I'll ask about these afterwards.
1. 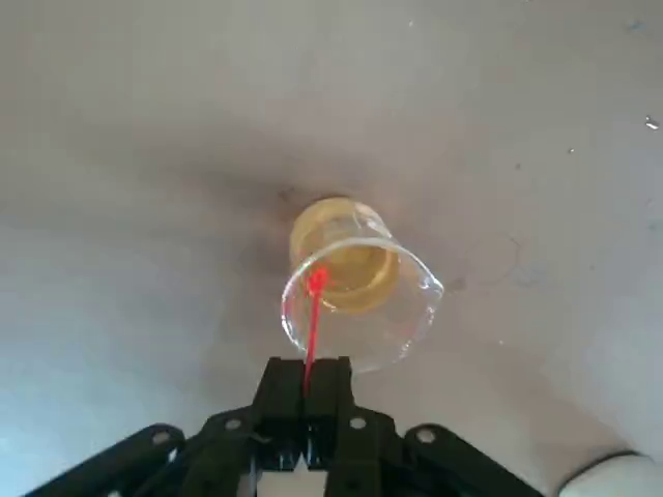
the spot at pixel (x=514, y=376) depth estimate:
35.0 cm
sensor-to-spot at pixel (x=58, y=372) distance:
31.0 cm
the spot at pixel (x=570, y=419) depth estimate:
37.7 cm
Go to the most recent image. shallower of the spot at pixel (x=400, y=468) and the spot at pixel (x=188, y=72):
the spot at pixel (x=400, y=468)
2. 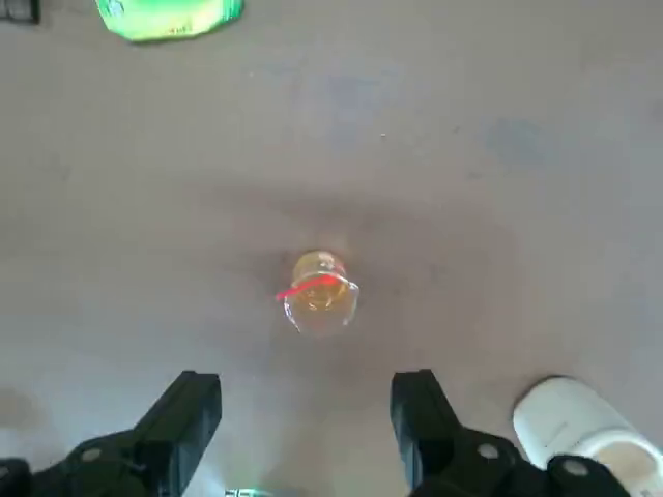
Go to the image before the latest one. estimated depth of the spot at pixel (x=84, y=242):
27.2 cm
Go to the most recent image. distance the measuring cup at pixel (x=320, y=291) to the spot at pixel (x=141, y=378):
29.4 cm
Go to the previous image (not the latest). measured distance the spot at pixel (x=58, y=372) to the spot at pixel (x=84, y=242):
11.6 cm
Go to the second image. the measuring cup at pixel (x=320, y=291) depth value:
52.2 cm
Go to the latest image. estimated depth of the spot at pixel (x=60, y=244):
51.1 cm
